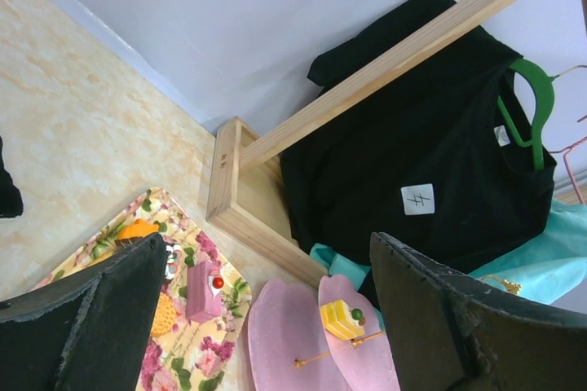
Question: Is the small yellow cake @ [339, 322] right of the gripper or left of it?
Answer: right

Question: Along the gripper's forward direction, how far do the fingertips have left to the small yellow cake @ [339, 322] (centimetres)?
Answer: 8.1

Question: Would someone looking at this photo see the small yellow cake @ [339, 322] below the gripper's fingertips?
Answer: yes

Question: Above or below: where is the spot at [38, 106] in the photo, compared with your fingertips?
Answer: above

